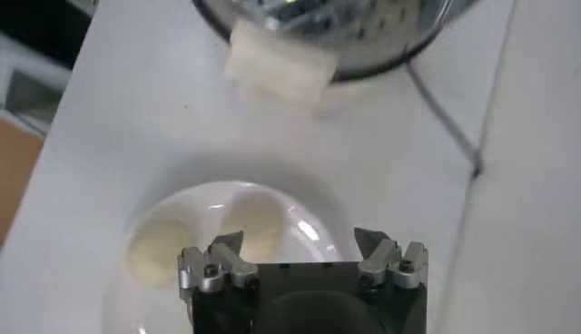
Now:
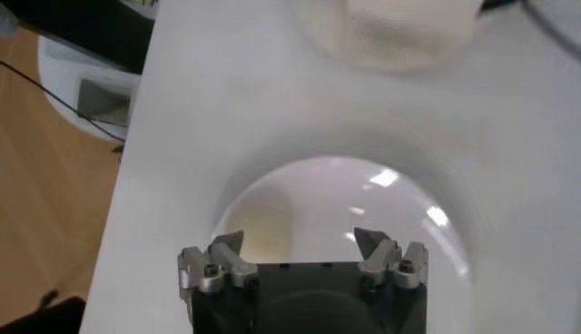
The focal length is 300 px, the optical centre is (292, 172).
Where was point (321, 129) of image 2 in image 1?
[235, 154]
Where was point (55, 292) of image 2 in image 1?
out of view
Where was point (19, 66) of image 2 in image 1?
out of view
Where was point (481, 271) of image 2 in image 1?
hidden
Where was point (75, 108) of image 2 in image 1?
[4, 101]
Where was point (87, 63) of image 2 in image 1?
[23, 54]
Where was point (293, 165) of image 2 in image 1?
[203, 186]
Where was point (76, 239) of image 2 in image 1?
out of view
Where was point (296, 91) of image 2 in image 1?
[215, 117]
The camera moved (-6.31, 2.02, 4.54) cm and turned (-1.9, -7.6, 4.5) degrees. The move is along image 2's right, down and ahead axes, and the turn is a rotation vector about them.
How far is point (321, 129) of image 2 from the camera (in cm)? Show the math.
Same point in image 1: (235, 154)
Lens distortion: small
Corrected for the turn = (235, 154) rotated by (1.9, 7.6, -4.5) degrees = (274, 147)
Shift in x = 274 − 321 = -47 px
Pixels from centre = 274 − 292 = -18 px
Depth = (focal length × move right − pixels from centre × move ahead) ÷ shift = (300 × (-6.31) − (-18) × 4.54) ÷ (-47) = (-1893 − (-81.72)) ÷ (-47) = -1811.28 ÷ (-47) = 38.5 cm
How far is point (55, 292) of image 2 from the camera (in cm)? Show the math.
Same point in image 1: out of view, so can't triangulate
Estimated depth ≈ 119.3 cm
